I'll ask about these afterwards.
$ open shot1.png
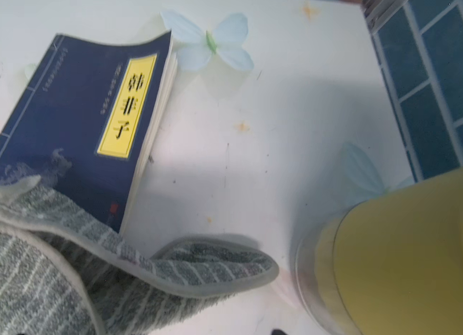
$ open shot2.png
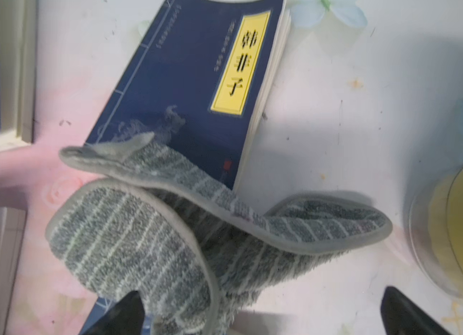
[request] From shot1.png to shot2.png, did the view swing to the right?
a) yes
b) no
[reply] b
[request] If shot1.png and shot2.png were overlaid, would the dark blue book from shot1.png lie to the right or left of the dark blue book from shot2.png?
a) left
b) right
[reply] a
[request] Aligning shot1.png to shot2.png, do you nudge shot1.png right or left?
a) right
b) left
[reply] a
